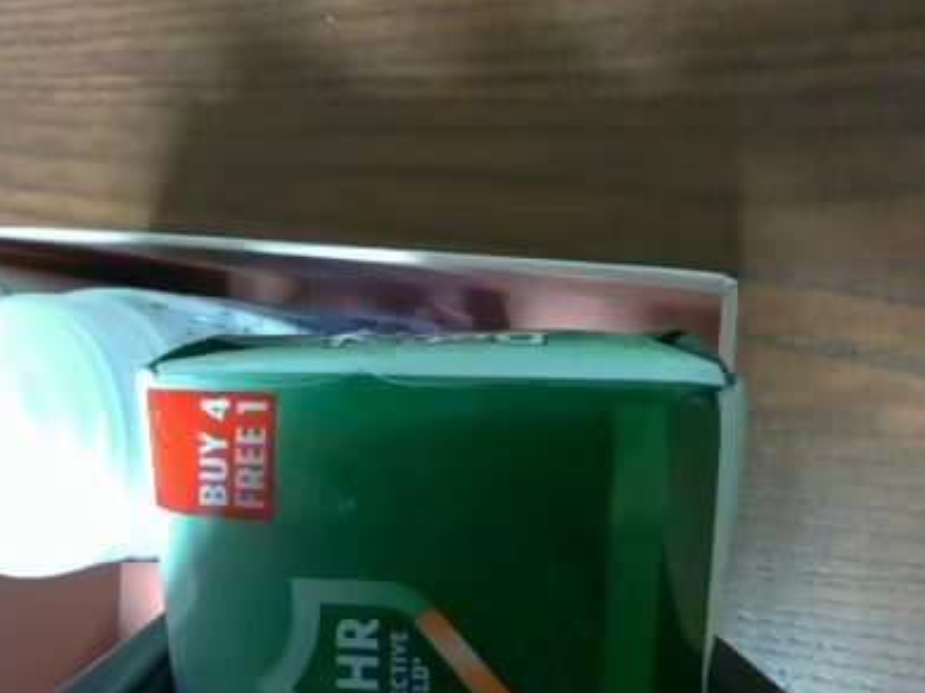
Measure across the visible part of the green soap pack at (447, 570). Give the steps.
Actual size ≈ 5.1 cm
Opposite edges: (164, 570), (722, 570)
Size in the image = 722 - 164 = 558 px
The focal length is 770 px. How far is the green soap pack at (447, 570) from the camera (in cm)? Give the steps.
Distance = focal length * actual size / size in the image = 770 * 5.1 / 558 = 7.0 cm
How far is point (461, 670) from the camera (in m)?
0.068
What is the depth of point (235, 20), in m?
0.240
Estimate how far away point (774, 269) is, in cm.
18.5
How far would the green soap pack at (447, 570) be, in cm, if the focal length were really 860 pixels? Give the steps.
Distance = focal length * actual size / size in the image = 860 * 5.1 / 558 = 7.9 cm
